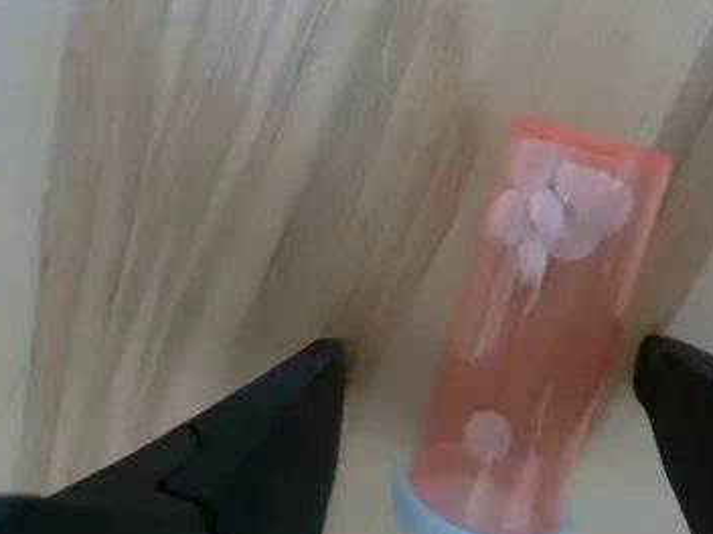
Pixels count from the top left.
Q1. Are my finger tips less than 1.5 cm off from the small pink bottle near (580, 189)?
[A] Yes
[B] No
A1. B

